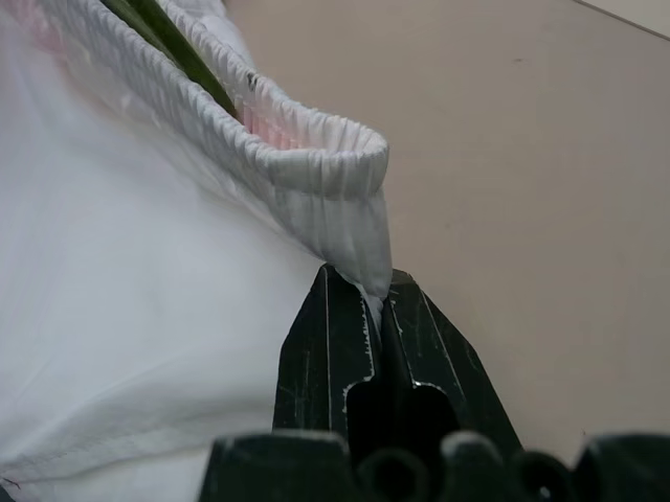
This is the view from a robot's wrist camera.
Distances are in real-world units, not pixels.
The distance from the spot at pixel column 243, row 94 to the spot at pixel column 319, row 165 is 39mm.
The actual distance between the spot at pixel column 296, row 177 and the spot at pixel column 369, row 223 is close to 14mm.
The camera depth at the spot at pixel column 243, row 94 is 90mm.
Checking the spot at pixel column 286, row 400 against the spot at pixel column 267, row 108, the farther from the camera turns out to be the spot at pixel column 267, row 108.
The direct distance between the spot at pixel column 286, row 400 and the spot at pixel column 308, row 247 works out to 31mm.
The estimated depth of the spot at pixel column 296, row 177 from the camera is 67mm.
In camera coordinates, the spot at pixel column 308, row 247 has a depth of 79mm.
